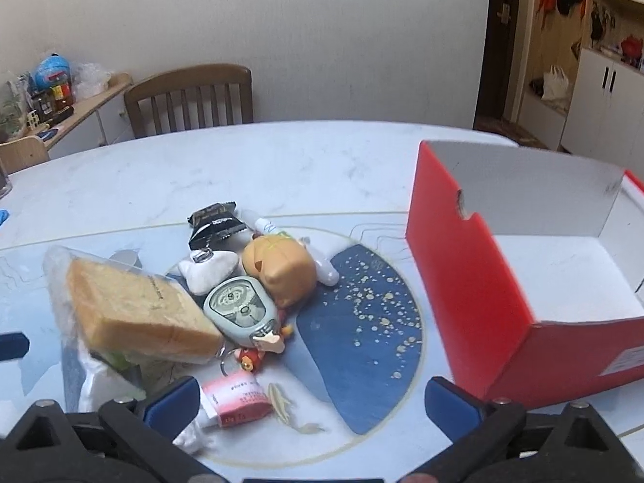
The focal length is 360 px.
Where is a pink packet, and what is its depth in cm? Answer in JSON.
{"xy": [237, 398], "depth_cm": 21.2}
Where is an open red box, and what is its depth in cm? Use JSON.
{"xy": [540, 274], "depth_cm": 31.5}
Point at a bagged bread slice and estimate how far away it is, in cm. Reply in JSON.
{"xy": [138, 308], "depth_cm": 20.5}
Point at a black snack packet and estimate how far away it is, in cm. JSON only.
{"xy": [215, 221], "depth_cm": 33.2}
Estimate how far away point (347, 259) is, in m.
0.338
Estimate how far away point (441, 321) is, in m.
0.271
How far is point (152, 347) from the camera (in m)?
0.205
